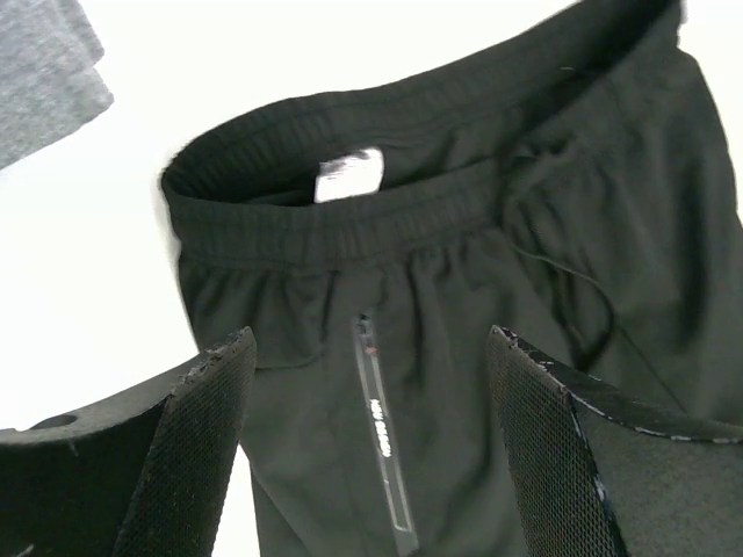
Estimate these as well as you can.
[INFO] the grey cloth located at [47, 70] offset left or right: Left: 0.10 meters.
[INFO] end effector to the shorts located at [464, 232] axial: 0.11 meters.
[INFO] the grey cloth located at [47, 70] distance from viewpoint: 0.14 meters.
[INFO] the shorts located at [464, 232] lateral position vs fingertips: Right: 0.05 meters.
